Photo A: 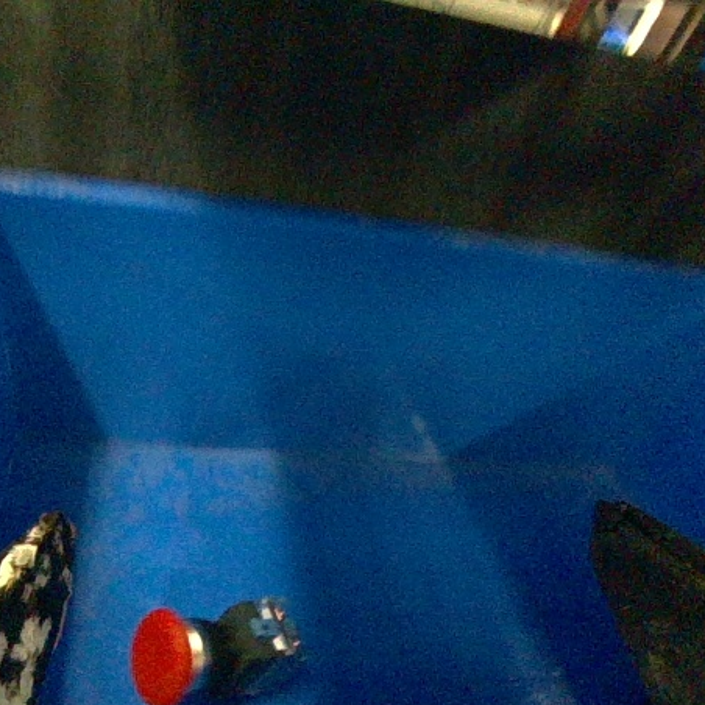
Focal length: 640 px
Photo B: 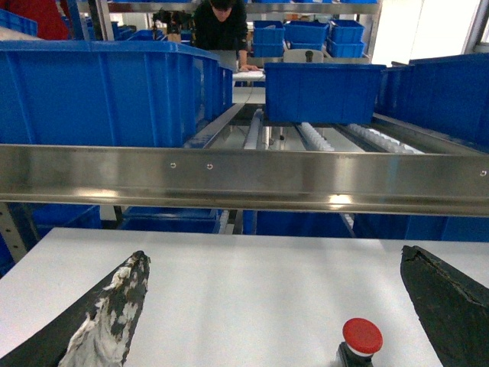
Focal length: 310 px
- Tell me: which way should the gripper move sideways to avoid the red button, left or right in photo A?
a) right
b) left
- a)
